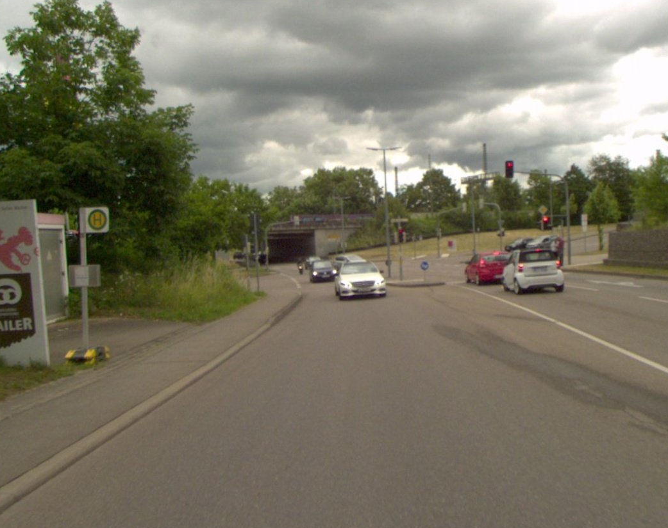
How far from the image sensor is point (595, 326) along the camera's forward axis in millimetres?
11998

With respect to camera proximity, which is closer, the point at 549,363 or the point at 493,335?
the point at 549,363

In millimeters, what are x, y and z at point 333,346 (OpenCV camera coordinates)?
(35, 1630, 11554)

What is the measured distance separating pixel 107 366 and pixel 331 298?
1543 cm

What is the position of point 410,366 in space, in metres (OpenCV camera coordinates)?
(1.22, 1.59, 8.96)

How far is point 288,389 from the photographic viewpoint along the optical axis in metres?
7.89

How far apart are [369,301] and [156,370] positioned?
44.0 feet

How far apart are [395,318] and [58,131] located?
10.9 m

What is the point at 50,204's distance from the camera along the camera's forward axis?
48.8 ft

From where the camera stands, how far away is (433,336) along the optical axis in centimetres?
1230

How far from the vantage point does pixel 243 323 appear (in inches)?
621

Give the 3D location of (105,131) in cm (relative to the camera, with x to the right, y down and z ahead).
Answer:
(-611, -357, 1618)

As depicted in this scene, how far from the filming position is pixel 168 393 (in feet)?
25.2

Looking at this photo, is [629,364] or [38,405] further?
[629,364]

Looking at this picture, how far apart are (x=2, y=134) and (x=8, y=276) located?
30.9 ft

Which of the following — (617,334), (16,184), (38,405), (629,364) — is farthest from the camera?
(16,184)

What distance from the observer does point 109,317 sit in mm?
15572

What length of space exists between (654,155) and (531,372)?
26.3 meters

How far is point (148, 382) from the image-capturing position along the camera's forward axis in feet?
28.1

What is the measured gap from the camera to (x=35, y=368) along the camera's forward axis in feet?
28.2

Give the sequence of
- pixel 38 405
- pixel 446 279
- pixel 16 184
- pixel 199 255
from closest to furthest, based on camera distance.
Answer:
pixel 38 405, pixel 16 184, pixel 199 255, pixel 446 279

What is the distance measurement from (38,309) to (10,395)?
1280mm

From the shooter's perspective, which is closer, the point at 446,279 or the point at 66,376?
the point at 66,376
